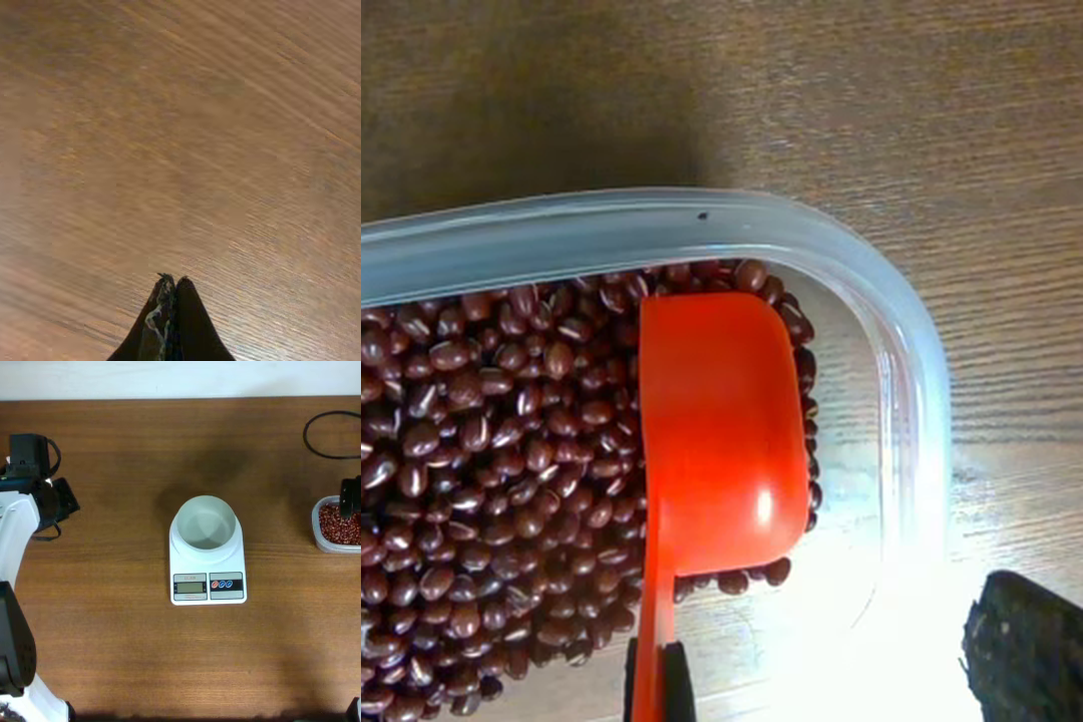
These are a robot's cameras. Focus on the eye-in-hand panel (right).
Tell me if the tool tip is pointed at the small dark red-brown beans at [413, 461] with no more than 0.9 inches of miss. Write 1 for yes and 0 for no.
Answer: 0
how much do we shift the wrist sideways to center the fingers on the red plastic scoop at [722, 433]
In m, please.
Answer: Right 0.01 metres
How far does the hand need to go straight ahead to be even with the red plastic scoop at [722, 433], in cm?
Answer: Approx. 3 centimetres
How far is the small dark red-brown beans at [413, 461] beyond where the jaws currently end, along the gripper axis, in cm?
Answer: Approx. 4 centimetres
